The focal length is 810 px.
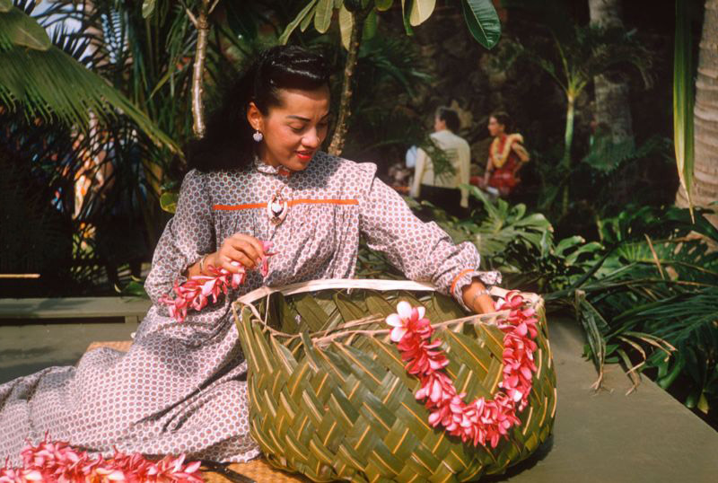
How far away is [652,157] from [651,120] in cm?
91

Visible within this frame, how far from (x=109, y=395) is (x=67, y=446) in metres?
0.34

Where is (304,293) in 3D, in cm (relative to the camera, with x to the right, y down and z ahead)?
(-17, 16, 255)

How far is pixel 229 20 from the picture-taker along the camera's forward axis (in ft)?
12.0

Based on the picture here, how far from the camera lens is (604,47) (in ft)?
23.4

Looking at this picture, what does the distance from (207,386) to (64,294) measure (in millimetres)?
2884

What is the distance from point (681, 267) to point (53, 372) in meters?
2.67

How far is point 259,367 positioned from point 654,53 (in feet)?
28.5

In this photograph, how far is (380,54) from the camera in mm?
5031

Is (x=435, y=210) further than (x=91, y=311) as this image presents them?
Yes

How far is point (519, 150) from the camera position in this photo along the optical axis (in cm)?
828

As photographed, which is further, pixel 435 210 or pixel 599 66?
pixel 599 66

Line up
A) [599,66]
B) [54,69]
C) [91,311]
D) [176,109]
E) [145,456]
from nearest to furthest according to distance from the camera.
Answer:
[145,456]
[54,69]
[91,311]
[176,109]
[599,66]

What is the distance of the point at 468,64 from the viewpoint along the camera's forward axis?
10266 mm

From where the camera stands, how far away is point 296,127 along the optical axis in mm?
2322

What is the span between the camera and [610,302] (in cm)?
352

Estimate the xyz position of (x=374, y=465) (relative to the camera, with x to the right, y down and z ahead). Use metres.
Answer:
(0.04, 0.52, 1.87)

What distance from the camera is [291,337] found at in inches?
79.1

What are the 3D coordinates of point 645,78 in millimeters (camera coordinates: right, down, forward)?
(3144, -1786, 8867)

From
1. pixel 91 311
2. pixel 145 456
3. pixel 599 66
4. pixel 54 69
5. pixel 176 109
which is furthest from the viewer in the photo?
pixel 599 66

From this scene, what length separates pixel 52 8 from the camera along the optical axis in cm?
524

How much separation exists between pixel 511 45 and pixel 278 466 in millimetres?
7063
